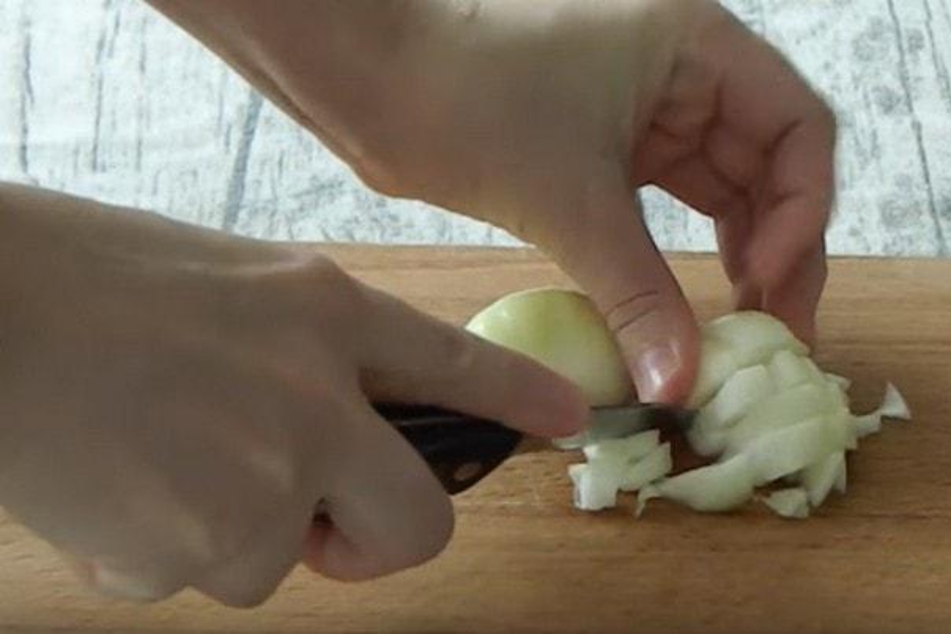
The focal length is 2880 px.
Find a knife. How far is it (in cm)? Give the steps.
Location: (496, 441)
Edges: (411, 444), (688, 422)
Apparent size = sqrt((688 - 411)^2 + (444 - 422)^2) = 278 px
True size: about 8.0 cm
Distance from the camera = focal length * true size / apparent size = 2880 * 8.0 / 278 = 82.9 cm
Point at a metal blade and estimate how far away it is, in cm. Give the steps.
Location: (625, 423)
Edges: (555, 441), (688, 412)
Apparent size = sqrt((688 - 555)^2 + (441 - 412)^2) = 136 px
True size: about 4.1 cm
Distance from the camera = focal length * true size / apparent size = 2880 * 4.1 / 136 = 86.8 cm
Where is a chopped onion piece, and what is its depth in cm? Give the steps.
Location: (706, 486)
Edges: (638, 497), (751, 479)
Apparent size = sqrt((751 - 638)^2 + (497 - 479)^2) = 114 px
True size: about 3.5 cm
Distance from the camera = focal length * true size / apparent size = 2880 * 3.5 / 114 = 88.4 cm
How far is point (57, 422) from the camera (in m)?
0.716
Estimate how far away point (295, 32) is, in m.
0.889
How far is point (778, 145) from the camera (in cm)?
92.3
